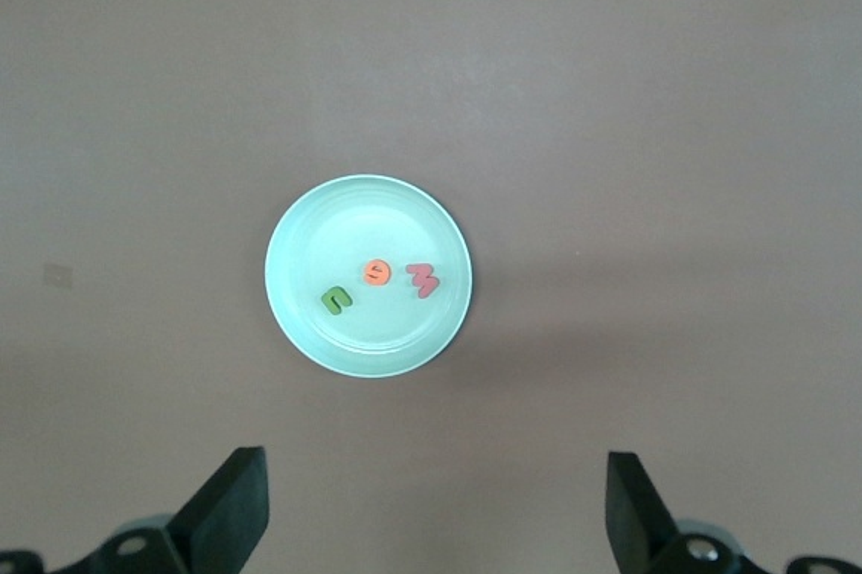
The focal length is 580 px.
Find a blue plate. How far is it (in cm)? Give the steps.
Location: (368, 272)
Opposite edges: (265, 276), (471, 276)
Size in the image = 471 − 265 = 206 px
Physical size ≈ 19.7 cm
Depth = focal length × physical size ÷ size in the image = 580 × 19.7 ÷ 206 = 55.5 cm
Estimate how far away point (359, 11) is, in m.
0.54
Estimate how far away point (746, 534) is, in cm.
60.5
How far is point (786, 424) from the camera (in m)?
0.59
